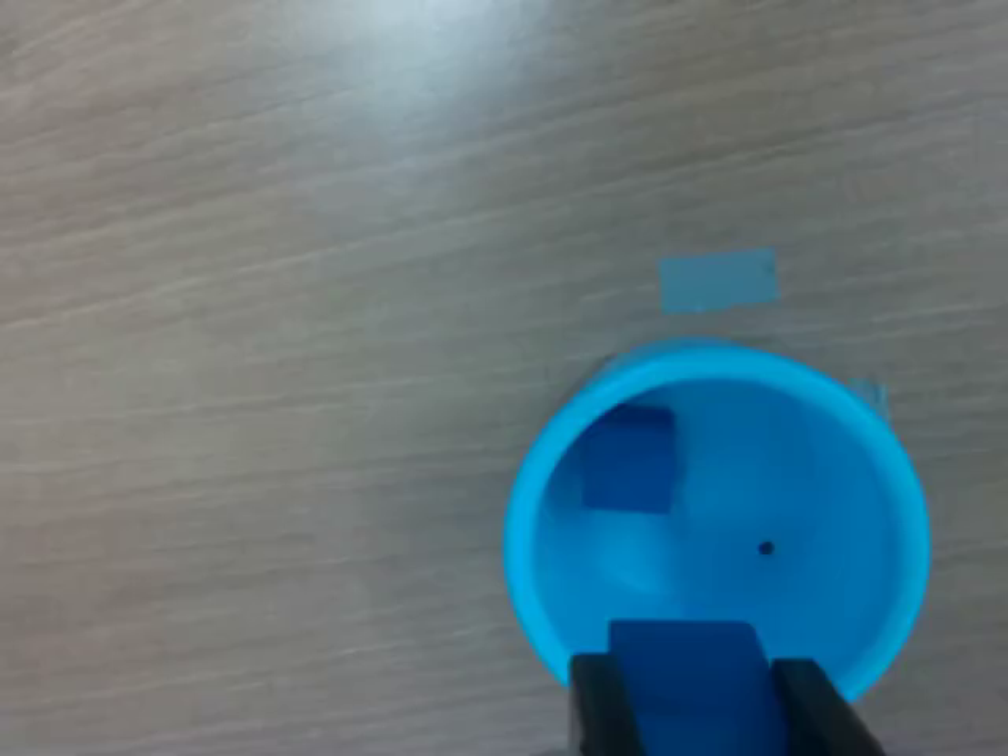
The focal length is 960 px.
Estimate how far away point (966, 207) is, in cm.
27.7
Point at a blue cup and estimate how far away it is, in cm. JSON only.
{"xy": [789, 531], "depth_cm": 29.2}
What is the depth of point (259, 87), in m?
0.291
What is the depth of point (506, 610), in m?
0.319
